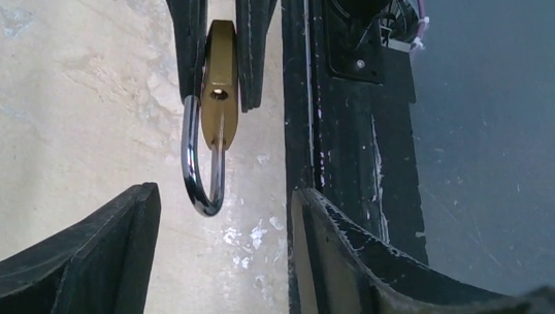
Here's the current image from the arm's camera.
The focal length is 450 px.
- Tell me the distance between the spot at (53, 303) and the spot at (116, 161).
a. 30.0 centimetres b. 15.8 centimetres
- a
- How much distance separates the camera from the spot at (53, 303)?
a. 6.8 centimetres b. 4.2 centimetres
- a
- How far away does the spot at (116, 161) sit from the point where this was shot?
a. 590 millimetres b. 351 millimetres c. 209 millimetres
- b
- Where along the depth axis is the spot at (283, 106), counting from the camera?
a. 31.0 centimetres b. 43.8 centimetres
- b
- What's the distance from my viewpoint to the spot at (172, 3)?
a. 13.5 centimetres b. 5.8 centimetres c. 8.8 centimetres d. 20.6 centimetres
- a
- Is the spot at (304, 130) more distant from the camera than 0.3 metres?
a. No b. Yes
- b
